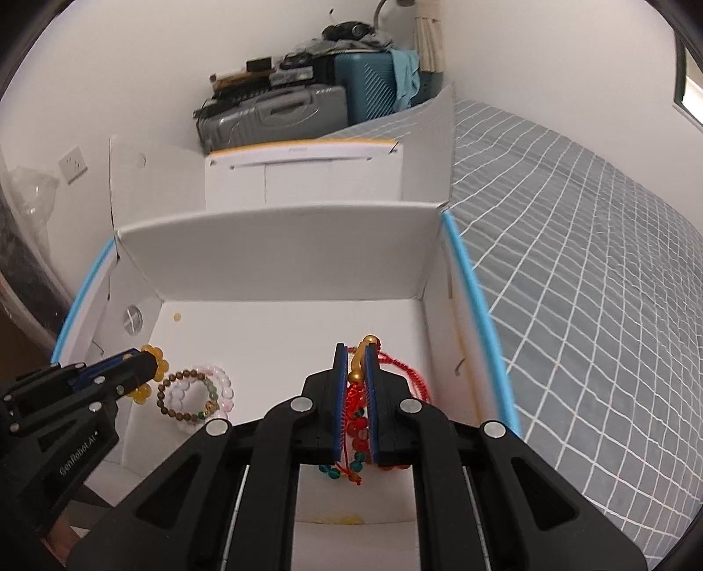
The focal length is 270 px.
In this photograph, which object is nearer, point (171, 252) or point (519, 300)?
point (171, 252)

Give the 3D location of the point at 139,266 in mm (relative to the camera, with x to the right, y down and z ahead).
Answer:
(-257, -23, 239)

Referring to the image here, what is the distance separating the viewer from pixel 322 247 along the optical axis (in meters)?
0.236

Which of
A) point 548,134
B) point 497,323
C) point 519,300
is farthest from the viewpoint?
point 548,134

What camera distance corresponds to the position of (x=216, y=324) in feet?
0.894

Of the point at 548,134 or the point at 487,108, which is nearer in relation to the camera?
the point at 548,134

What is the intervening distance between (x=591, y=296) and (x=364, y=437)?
0.378m

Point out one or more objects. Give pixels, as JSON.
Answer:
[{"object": "grey checked bed", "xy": [592, 264]}]

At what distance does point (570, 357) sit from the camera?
0.770 feet

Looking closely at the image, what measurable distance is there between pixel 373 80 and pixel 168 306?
90.0 cm

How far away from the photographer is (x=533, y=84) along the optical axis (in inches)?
25.28

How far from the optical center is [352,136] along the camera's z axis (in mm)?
687

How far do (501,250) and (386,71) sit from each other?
80.1 cm

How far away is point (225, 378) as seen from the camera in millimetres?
232

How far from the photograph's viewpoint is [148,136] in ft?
1.811

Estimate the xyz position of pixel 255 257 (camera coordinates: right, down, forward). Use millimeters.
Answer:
(-98, -27, 242)

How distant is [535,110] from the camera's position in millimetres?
710

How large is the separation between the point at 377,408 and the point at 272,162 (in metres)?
0.430
